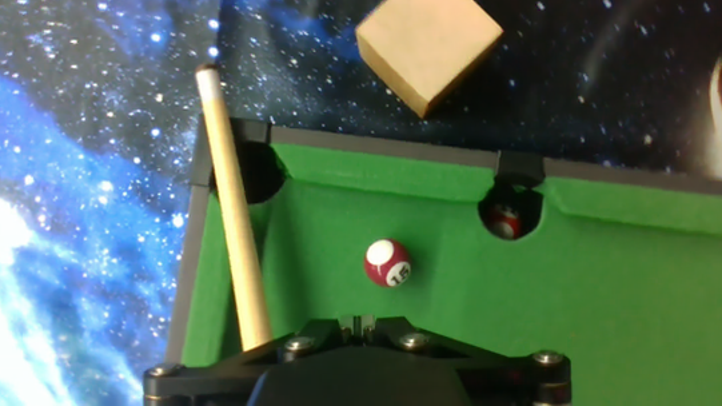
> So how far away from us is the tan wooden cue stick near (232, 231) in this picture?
29.9 cm.
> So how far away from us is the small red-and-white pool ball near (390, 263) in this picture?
30.1 cm.
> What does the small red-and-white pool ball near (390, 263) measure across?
2.2 cm.
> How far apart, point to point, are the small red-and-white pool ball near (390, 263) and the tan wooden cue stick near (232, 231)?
8.0 cm.
